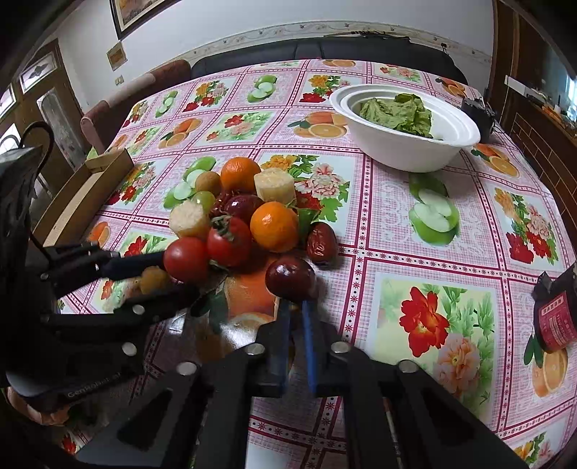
(1) Where along the depth axis is point (x=461, y=134), counting from the camera? In centimetres, please. No need to be exact. Tell me briefly.
Solution: Around 15 centimeters.
(2) Relative to point (x=343, y=185), how far back does point (x=323, y=125) sit? In centimetres, please. No need to be exact. Tell me briefly.
Solution: Something like 7 centimeters.
(3) How far back from the lens is point (x=164, y=328)? In centimetres, please. No need to be exact. Tell me briefly.
Solution: About 13 centimeters.
(4) Does point (x=372, y=128) lie farther from the camera than point (x=115, y=334)? Yes or no?
Solution: Yes
(5) Estimate the camera's range to point (x=236, y=61). In centimetres, please. No need to be exact. Tell me briefly.
Solution: Estimated at 104 centimeters.
